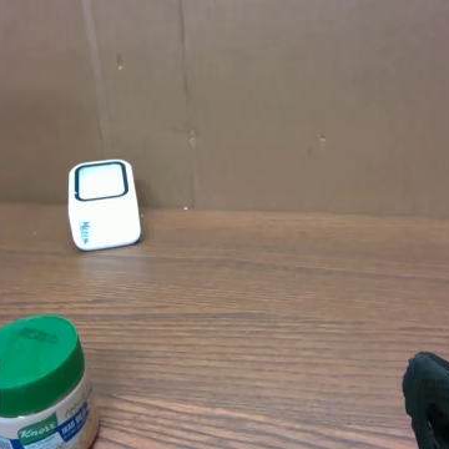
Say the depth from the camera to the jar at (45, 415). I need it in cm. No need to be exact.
24

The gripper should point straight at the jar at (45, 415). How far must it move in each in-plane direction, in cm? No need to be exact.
left: 10 / down: 13

